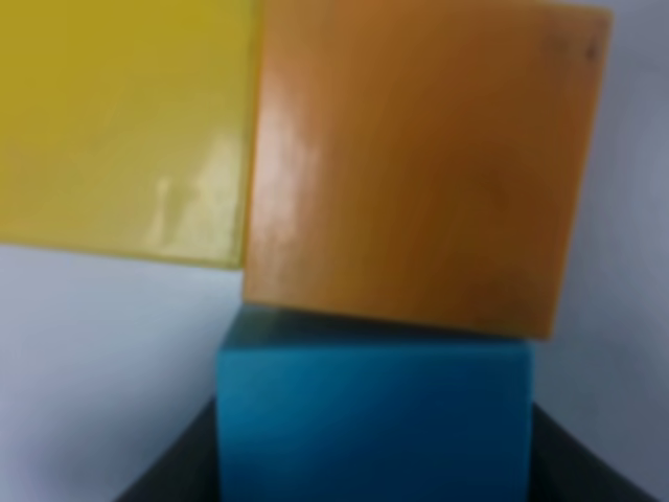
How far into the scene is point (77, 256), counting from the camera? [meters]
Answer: Roughly 0.115 m from the viewpoint.
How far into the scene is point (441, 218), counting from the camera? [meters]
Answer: Roughly 0.079 m from the viewpoint.
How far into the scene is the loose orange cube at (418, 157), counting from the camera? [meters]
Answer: Roughly 0.076 m from the viewpoint.
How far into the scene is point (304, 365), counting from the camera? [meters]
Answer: Roughly 0.082 m from the viewpoint.
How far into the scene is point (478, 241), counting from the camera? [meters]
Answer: Roughly 0.080 m from the viewpoint.
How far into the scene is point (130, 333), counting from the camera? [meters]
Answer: Roughly 0.117 m from the viewpoint.
